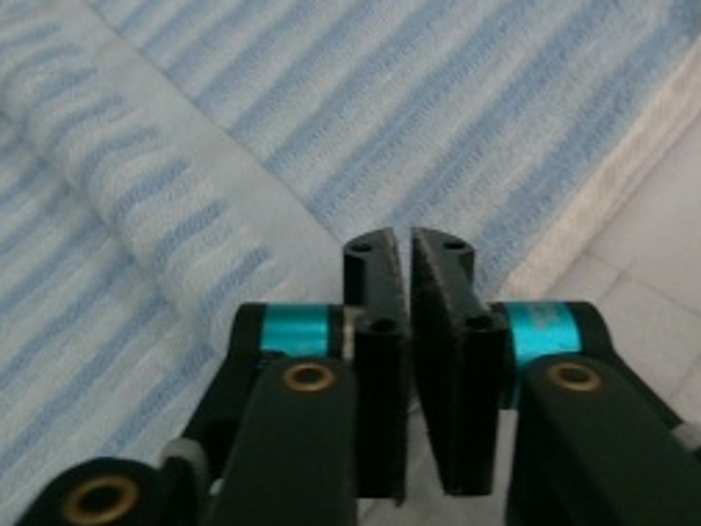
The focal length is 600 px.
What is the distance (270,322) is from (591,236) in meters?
0.077

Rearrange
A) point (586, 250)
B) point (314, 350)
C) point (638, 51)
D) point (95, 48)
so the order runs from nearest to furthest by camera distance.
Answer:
point (314, 350) → point (586, 250) → point (638, 51) → point (95, 48)

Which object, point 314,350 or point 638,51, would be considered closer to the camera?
point 314,350

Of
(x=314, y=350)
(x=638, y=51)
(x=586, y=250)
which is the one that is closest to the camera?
(x=314, y=350)

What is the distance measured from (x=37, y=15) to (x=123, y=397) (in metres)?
0.172

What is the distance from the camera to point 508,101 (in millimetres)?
151

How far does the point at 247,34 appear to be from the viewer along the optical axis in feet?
0.628

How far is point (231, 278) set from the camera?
136 mm

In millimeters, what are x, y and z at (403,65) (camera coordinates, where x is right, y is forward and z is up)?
(15, 167, 55)

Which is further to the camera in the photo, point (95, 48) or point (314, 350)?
point (95, 48)

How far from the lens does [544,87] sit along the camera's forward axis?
0.491ft

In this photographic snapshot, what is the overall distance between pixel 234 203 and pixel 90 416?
0.062 metres

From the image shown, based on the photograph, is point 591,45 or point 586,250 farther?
point 591,45

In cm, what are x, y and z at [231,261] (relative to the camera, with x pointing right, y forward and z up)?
(-2.9, 14.4, 0.0)

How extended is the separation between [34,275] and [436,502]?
122mm

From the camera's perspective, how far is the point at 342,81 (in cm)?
16.9

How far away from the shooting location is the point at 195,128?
17.5 cm

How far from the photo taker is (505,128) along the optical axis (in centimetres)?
14.7

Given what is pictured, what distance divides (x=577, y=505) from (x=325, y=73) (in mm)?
142

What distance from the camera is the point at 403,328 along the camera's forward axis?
78 mm

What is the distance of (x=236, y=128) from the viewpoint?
0.559 ft

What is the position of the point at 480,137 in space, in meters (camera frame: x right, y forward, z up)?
(0.032, 0.147, 0.031)

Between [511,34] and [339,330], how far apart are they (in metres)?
0.116
